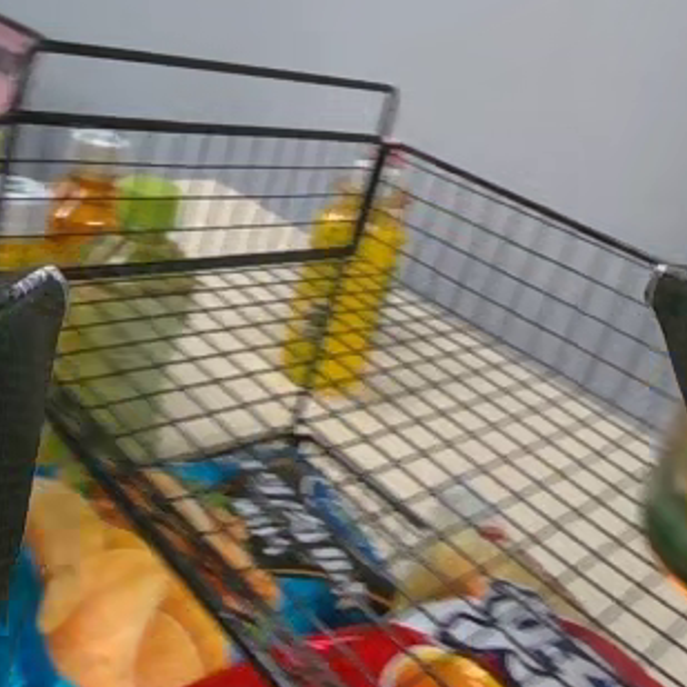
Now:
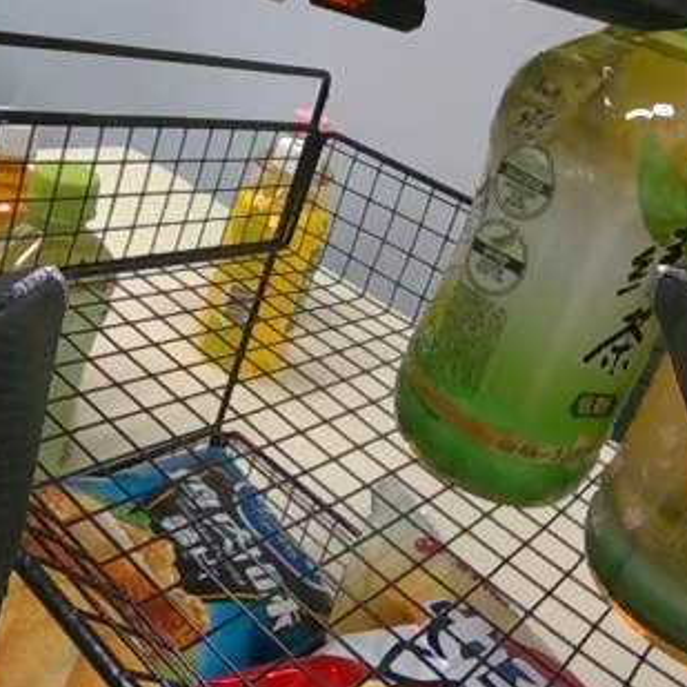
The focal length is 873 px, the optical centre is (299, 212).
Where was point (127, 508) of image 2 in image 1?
[213, 492]
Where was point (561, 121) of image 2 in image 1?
moved
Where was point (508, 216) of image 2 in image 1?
moved
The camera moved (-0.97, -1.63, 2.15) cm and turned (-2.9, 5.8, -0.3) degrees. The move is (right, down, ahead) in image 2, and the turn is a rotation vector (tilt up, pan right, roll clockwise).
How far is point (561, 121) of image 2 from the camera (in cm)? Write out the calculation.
Same point in image 1: it moved, so can't triangulate
Depth: about 20.8 cm
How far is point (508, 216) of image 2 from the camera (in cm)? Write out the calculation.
Same point in image 1: it moved, so can't triangulate
Depth: about 21.9 cm
